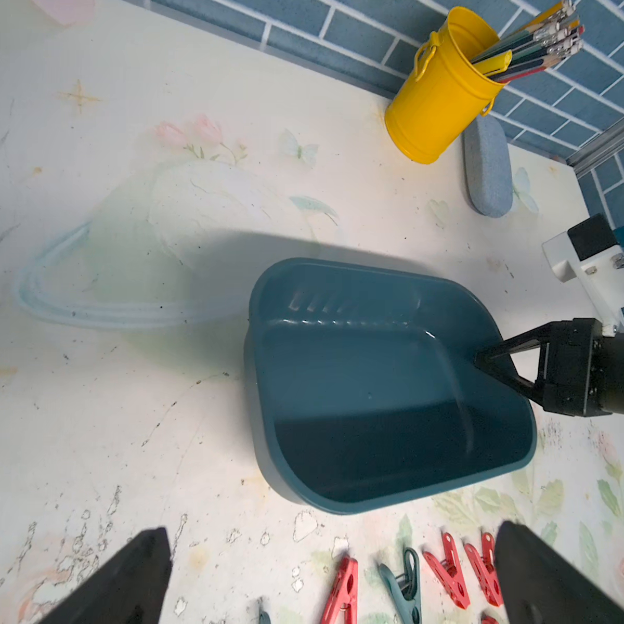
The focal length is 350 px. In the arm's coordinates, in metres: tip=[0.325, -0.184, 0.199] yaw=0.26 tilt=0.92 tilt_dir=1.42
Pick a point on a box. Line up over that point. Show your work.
Box: at (378, 390)
Where the gripper would land: (212, 490)
Gap right in the image ≈ 0.134 m
Gap up in the image ≈ 0.075 m
Image right, in the arm's axes = (cos(yaw), sin(yaw)) = (cos(0.26), sin(0.26)) = (0.966, 0.257)
Image up, in the arm's axes = (-sin(yaw), cos(yaw)) = (-0.257, 0.966)
Move = gap right · image right + gap up · image up = 0.134 · (0.966, 0.257) + 0.075 · (-0.257, 0.966) = (0.110, 0.107) m
Goal = tip + move = (0.325, -0.184) + (0.110, 0.107) = (0.435, -0.077) m
Distance to move = √(0.110² + 0.107²) = 0.153 m
Lined up before the move (within 0.02 m)? 0.153 ≥ 0.02, so no
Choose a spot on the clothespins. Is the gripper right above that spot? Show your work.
Clothespins: at (449, 572)
Where the gripper would land: (212, 490)
Gap right in the image ≈ 0.211 m
Gap up in the image ≈ -0.070 m
Image right, in the arm's axes = (cos(yaw), sin(yaw)) = (cos(0.26), sin(0.26)) = (0.966, 0.257)
Image up, in the arm's axes = (-sin(yaw), cos(yaw)) = (-0.257, 0.966)
Move = gap right · image right + gap up · image up = 0.211 · (0.966, 0.257) + (-0.070) · (-0.257, 0.966) = (0.222, -0.013) m
Goal = tip + move = (0.325, -0.184) + (0.222, -0.013) = (0.547, -0.197) m
Distance to move = √(0.222² + (-0.013)²) = 0.222 m
Lined up (within 0.02 m)? 0.222 ≥ 0.02, so no
